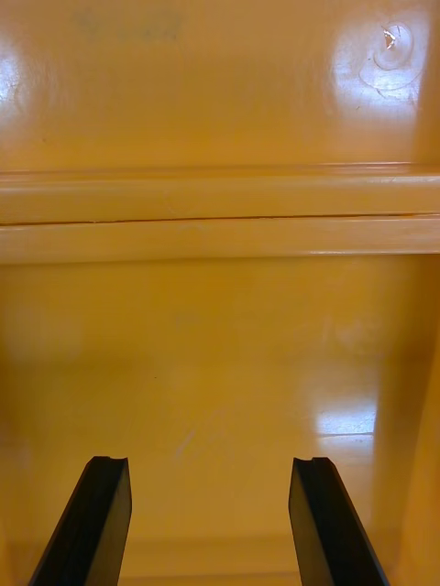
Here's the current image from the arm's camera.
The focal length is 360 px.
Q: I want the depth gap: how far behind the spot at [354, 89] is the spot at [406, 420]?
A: About 6.4 cm
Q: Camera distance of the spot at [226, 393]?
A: About 23.5 cm
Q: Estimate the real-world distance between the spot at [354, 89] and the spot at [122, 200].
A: About 13.7 cm
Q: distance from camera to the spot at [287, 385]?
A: About 23.5 cm
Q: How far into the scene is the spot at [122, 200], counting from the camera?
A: About 13.5 cm
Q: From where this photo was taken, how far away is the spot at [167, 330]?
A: About 22.1 cm
